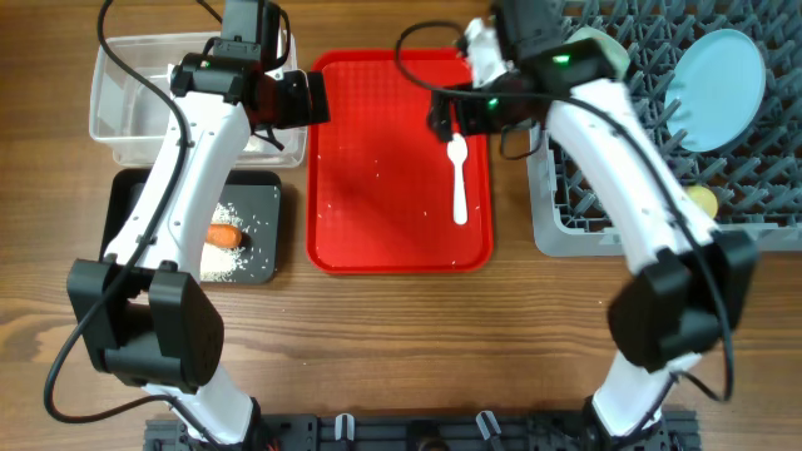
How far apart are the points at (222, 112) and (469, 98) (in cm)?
31.3
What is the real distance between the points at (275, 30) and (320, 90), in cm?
12.5
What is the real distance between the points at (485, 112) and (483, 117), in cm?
1.1
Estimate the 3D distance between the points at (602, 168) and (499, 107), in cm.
19.6
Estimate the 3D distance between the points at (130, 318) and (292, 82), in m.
0.362
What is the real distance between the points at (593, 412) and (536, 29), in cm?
45.5
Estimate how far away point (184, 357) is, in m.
0.454
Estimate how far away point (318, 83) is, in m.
0.740
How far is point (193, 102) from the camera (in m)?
0.518
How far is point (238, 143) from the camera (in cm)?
54.1
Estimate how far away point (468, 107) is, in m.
0.700
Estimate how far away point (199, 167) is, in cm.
48.5
